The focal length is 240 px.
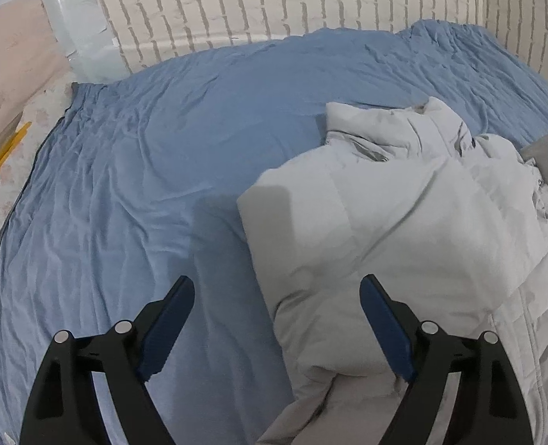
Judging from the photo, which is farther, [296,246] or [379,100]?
[379,100]

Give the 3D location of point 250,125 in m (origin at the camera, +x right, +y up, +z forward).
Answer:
(-0.041, 0.169, 0.393)

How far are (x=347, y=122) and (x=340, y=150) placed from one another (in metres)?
0.05

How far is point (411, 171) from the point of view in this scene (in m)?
0.23

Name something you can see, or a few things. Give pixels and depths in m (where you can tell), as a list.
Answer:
- jacket (413, 217)
- sheet (139, 185): 0.342 m

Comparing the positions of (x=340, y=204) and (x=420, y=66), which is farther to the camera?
(x=420, y=66)

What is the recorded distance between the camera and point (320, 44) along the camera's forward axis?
0.62 metres

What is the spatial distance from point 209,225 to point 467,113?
0.53 metres

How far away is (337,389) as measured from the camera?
0.12 m

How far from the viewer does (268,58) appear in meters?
0.59

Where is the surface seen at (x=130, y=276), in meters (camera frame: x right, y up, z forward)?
(-0.176, -0.066, 0.250)

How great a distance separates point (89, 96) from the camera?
668 mm

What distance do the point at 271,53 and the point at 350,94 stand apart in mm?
375

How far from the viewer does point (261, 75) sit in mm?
517

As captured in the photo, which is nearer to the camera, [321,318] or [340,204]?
[321,318]

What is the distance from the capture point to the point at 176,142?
0.40m

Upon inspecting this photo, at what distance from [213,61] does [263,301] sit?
2.544 feet

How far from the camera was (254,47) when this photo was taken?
0.68 metres
